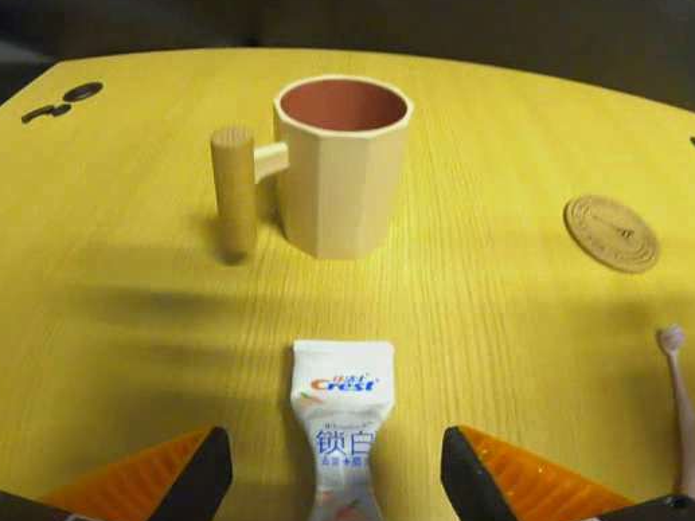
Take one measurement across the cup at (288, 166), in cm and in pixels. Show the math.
True size ≈ 9.6 cm
Opposite edges: (214, 166), (401, 166)
Size in pixels = 401 − 214 = 187 px
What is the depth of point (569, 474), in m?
0.098
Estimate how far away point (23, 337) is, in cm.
20.7
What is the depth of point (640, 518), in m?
0.061
